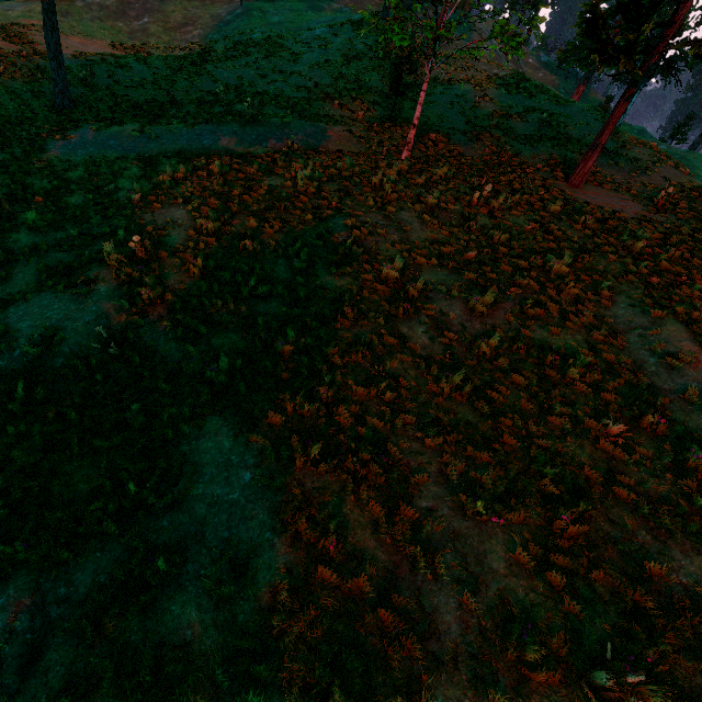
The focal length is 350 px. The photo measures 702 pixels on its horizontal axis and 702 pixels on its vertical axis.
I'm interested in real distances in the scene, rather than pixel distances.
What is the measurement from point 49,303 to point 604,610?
11.6 m

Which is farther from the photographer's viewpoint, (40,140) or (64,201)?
(40,140)

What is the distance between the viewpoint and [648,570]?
479cm

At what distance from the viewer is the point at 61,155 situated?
1497 cm

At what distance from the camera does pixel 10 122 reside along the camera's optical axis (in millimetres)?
16188

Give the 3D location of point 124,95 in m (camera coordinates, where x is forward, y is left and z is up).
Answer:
(20.33, 13.12, 14.77)

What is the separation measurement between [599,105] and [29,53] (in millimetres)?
47759

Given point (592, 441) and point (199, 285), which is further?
point (199, 285)

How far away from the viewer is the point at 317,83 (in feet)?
71.7

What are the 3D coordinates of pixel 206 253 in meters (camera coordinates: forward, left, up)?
(8.76, 3.60, 2.42)

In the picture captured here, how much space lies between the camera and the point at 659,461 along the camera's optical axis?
5.85 metres

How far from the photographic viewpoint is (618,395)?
22.1 feet

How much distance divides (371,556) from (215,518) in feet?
7.83

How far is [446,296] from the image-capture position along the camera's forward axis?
801cm

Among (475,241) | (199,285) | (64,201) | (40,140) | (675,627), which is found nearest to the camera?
(675,627)

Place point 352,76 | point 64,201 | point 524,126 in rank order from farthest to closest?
point 352,76 > point 524,126 > point 64,201

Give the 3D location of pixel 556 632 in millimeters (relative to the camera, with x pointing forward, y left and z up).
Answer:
(4344, -2545, -3482)

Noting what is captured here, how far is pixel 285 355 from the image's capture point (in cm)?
725

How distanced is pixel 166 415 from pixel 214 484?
64.8 inches

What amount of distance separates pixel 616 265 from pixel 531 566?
9026 mm

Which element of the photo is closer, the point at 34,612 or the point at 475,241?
the point at 34,612

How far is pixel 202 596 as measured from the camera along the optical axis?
15.6 ft

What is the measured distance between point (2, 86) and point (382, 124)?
63.3 ft
